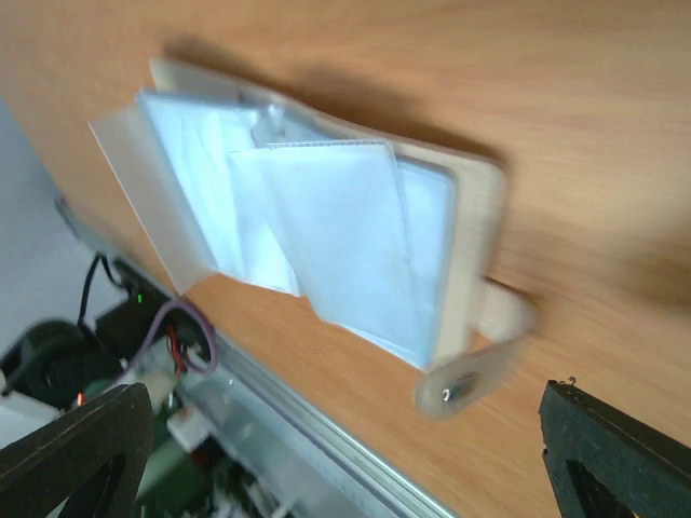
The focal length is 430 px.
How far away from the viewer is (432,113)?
0.109 m

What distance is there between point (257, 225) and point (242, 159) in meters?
0.038

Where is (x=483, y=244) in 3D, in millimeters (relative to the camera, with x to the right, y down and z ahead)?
(40, -3, 121)

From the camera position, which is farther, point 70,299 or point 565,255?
point 70,299

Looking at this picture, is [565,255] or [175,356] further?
[175,356]

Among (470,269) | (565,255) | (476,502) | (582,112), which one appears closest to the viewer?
(582,112)

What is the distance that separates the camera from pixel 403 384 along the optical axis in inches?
7.99

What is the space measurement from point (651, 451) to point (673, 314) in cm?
4.6

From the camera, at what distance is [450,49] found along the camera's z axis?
0.096 meters

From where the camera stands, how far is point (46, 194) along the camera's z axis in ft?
2.117

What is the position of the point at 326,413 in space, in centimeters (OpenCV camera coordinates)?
(-1.2, 11.5, 30.9)

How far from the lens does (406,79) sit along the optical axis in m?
0.108

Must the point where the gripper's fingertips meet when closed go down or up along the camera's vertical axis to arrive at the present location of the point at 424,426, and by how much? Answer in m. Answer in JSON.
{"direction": "down", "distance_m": 0.052}

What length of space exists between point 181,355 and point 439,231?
0.436 metres

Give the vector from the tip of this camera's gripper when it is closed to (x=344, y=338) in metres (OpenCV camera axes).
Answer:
(0.001, 0.009, 0.124)

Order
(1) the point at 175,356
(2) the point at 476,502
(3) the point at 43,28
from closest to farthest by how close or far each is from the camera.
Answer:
(2) the point at 476,502
(3) the point at 43,28
(1) the point at 175,356

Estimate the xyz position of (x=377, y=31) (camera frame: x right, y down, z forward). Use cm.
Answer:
(0.9, -5.7, 10.7)

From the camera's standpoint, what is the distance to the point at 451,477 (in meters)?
0.225

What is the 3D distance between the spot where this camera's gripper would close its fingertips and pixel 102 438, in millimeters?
48

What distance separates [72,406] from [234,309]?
0.239 meters

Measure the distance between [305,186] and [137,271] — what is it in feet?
1.412

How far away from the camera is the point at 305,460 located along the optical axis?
434 mm

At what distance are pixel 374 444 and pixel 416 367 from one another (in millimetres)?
130

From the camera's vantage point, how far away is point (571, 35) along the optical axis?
7.9 centimetres

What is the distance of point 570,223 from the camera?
0.327 feet

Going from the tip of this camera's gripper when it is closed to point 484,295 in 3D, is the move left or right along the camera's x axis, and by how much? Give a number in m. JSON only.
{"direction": "right", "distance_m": 0.044}

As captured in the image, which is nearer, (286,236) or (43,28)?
(286,236)
